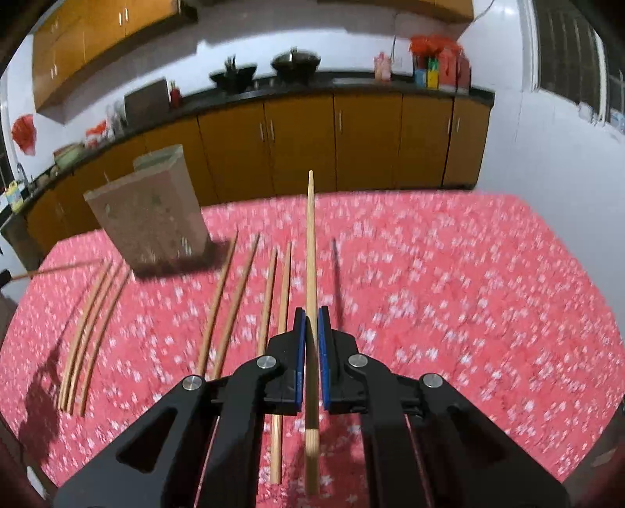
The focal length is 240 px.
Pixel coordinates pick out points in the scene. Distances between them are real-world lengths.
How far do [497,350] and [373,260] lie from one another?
177 millimetres

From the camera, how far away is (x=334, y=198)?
0.388 metres

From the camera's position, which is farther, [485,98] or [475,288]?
[485,98]

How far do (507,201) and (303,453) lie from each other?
553mm

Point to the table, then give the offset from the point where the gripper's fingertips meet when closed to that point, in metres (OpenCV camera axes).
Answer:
(449, 293), offset (0.149, 0.007, 0.102)

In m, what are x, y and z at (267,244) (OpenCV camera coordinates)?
(-0.058, -0.012, 0.310)

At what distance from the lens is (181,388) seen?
0.199 ft

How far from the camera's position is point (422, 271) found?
0.260 m

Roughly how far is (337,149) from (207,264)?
1.228m

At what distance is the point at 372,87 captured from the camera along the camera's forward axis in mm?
1067

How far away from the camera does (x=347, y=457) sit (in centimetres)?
12.7

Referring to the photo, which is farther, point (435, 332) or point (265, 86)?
point (265, 86)

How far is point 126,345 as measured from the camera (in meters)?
0.197

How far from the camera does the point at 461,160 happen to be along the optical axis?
4.570 ft

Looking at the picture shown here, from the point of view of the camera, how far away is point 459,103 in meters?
1.110

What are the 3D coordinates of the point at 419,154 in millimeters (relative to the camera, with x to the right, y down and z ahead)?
(694, -645, 1359)

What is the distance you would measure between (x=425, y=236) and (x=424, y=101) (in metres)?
1.307

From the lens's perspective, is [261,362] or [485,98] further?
[485,98]
